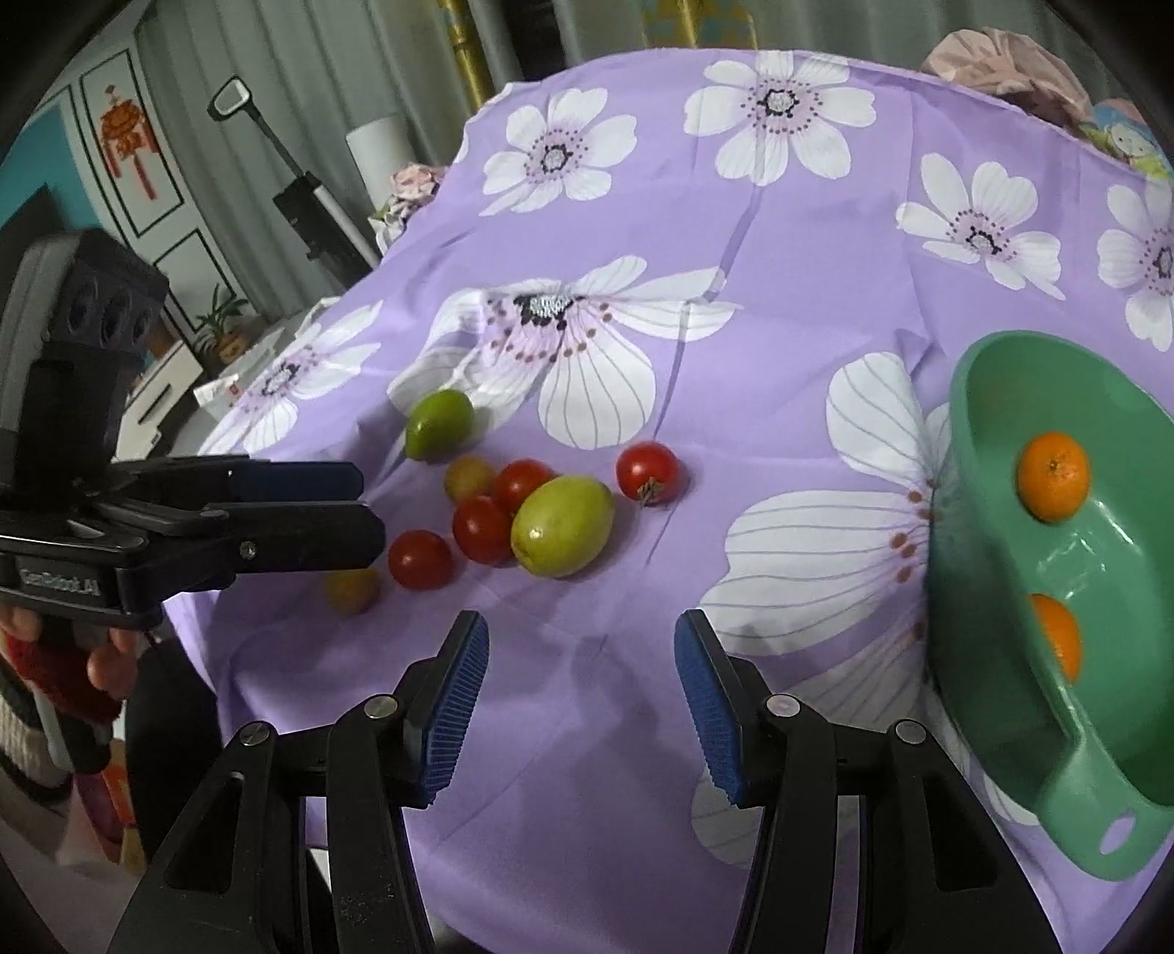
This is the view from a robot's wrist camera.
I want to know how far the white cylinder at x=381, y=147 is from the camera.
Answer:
It's roughly 29.5 inches from the lens.
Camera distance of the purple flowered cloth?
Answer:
Approximately 11.8 inches.
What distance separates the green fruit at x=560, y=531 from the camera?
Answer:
I'd say 6.3 inches.
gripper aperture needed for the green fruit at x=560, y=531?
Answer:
1.3 inches or so.
